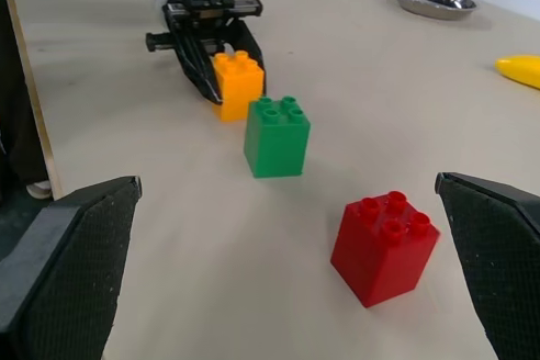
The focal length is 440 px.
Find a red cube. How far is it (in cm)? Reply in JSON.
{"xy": [384, 242], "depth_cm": 18.4}
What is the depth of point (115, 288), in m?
0.09
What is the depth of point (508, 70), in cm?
48.2
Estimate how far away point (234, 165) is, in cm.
28.2
